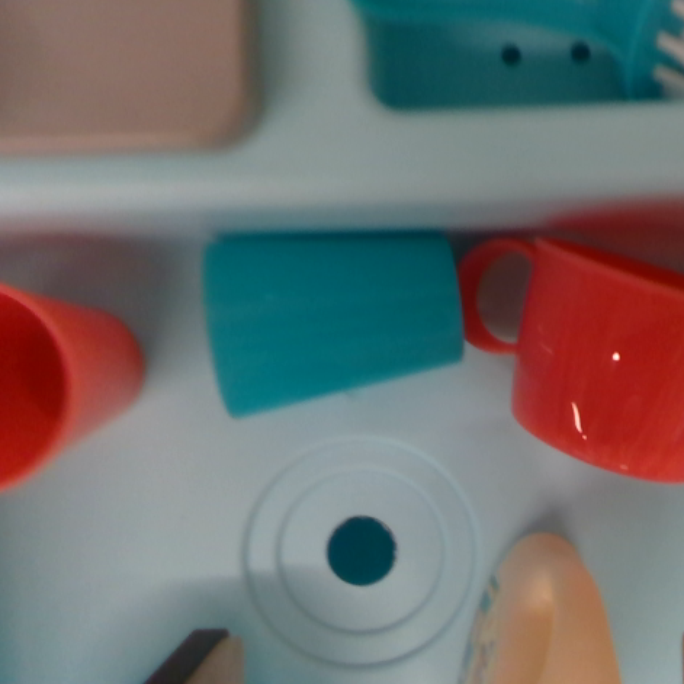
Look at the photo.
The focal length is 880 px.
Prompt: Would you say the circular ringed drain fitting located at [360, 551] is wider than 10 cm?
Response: No

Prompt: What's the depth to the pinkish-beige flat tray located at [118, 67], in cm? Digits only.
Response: 14.2

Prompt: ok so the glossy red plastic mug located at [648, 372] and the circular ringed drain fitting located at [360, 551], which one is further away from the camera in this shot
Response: circular ringed drain fitting

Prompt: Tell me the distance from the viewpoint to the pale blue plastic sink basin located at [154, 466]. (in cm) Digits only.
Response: 22.3

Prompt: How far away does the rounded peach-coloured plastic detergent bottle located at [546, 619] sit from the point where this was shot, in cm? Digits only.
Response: 18.0

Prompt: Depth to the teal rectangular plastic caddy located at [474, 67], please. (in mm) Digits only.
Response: 200

